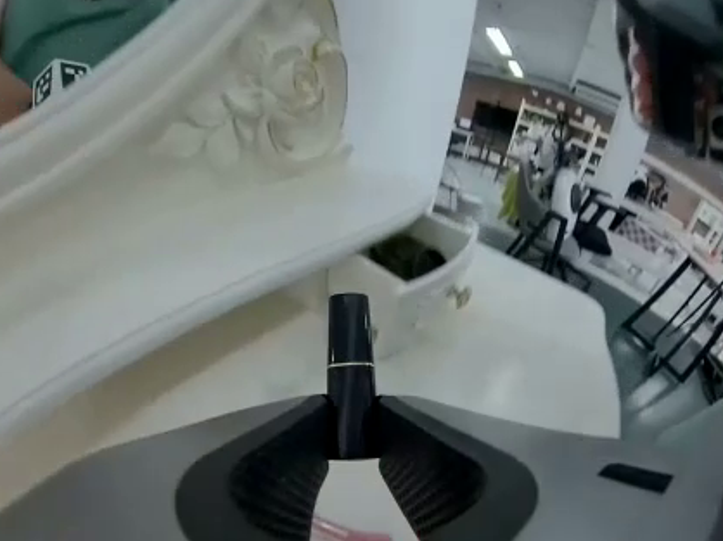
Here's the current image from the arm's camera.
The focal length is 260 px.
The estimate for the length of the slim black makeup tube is 2.9 inches.
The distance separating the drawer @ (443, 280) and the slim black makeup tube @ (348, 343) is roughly 4.8 inches.
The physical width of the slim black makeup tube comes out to 0.8 inches.
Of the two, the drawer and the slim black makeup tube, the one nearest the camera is the slim black makeup tube.
